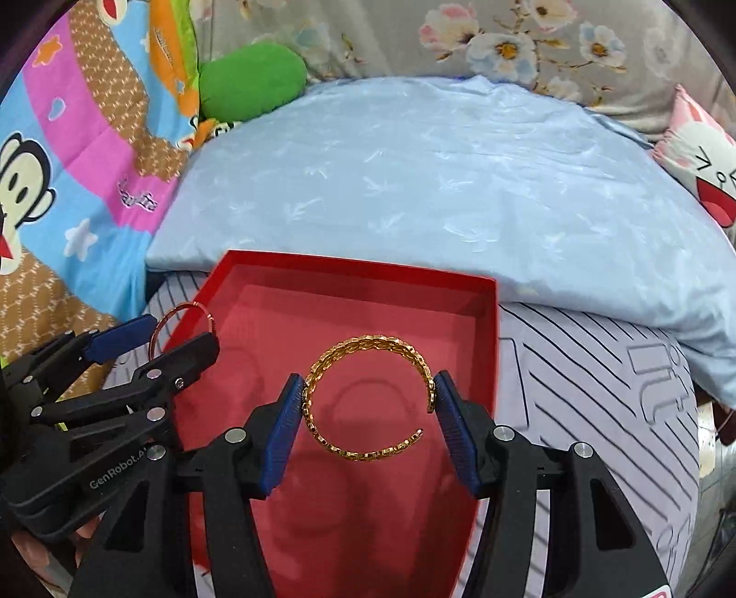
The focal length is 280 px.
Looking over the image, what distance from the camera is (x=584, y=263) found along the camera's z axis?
0.211 m

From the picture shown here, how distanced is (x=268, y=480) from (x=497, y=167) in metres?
0.395

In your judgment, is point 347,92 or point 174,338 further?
point 347,92

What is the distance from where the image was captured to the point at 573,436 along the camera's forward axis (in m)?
0.156

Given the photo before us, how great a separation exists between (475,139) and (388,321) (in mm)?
352

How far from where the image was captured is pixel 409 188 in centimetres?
29.6

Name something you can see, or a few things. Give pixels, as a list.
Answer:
- open gold chain-link cuff (364,343)
- bangle (158,328)

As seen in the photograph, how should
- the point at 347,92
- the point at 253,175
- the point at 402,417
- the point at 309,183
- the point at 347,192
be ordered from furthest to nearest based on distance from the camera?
the point at 347,92, the point at 253,175, the point at 309,183, the point at 347,192, the point at 402,417

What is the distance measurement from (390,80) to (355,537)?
97.4cm

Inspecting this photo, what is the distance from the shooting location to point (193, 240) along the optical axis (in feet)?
0.931

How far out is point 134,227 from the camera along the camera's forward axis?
1.042 feet

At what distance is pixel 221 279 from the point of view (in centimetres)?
24.7

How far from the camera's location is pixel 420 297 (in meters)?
0.228

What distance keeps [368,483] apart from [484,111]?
0.692m

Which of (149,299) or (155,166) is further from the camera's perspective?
(155,166)

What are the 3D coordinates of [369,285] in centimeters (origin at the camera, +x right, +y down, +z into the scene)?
(0.0, -2.0, 23.4)

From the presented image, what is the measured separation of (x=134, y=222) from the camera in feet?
1.046

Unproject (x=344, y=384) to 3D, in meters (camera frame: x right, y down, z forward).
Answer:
(-0.019, 0.056, 0.209)
